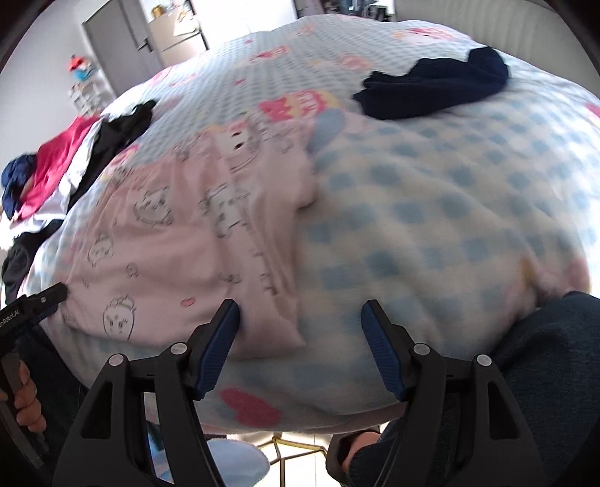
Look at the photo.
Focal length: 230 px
Depth comparison between the blue-checked blanket at (431, 209) and the pink cartoon-print garment at (180, 240): which is farther?

the pink cartoon-print garment

Depth comparison between the navy garment at (435, 88) and the point at (174, 118): which is farther?

the point at (174, 118)

Depth comparison between the point at (117, 134) and the point at (301, 408): which is farther?

the point at (117, 134)

Depth comparison between the point at (218, 133) and the point at (237, 398): which is farther?

the point at (218, 133)

Depth comparison between the point at (394, 366) and the point at (136, 251): which is farther?

the point at (136, 251)

Taking depth into account, what's the distance between the pink cartoon-print garment at (180, 240) and the navy garment at (435, 88)? Roughly is fine. Spell it out.

two hundred eighty-five millimetres

